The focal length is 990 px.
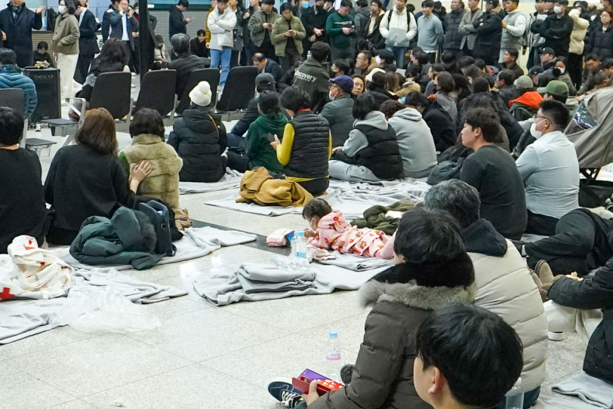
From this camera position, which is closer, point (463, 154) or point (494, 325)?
point (494, 325)

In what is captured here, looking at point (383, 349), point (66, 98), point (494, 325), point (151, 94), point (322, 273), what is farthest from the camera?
point (66, 98)

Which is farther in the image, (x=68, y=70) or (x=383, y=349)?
(x=68, y=70)

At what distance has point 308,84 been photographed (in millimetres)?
10462

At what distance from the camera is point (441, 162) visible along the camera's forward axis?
8693mm

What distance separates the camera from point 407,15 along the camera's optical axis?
18047mm

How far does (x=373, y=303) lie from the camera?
3563 mm

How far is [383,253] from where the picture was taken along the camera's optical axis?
6874mm

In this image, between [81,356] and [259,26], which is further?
[259,26]

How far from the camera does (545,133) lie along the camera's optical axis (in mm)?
7213

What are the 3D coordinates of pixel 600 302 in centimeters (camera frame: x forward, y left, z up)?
(449, -133, -45)

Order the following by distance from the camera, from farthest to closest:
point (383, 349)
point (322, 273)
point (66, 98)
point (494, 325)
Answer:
point (66, 98), point (322, 273), point (383, 349), point (494, 325)

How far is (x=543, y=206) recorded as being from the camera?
713 cm

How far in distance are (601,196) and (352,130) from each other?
2508 millimetres

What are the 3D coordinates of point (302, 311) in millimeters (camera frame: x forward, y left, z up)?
(5895, 26, -645)

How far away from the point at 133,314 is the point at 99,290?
506 mm

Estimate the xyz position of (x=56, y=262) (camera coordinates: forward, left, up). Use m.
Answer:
(6.03, 1.55, -0.36)

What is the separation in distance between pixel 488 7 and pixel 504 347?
53.2ft

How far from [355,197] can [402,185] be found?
2.79ft

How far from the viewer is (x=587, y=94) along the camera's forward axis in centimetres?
936

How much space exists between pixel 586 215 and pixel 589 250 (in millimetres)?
220

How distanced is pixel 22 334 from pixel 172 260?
1732 millimetres

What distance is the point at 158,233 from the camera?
6.81 m
